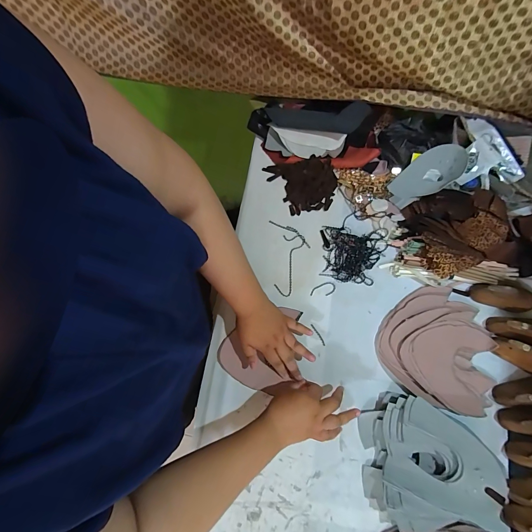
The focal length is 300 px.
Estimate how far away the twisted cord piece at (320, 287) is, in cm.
63.3
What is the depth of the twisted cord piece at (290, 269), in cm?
63.8
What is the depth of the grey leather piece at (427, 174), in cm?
64.7
